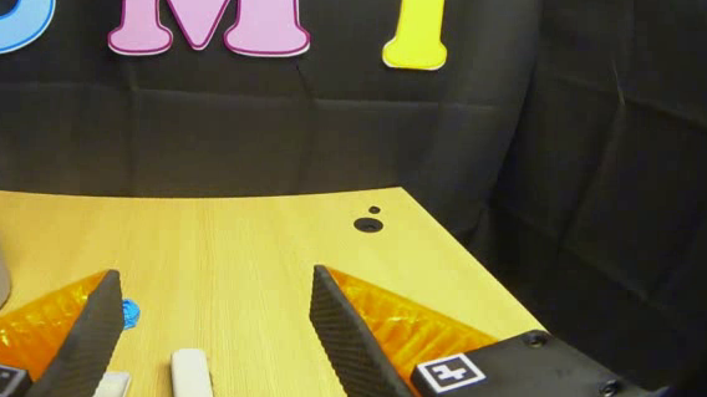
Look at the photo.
The picture puts the point at x=80, y=203 at a depth of 57.5 cm.
Relative to the camera, the point at x=478, y=35 sits at a depth of 73.4 cm.
Depth-wise, of the point at x=283, y=331 and the point at x=335, y=249, the nearer is the point at x=283, y=331.
The distance from the camera to the point at x=234, y=26 comes out to 53.0 cm.
When the point at x=64, y=8 and the point at x=4, y=335 are compared by camera distance, the farther is the point at x=64, y=8.
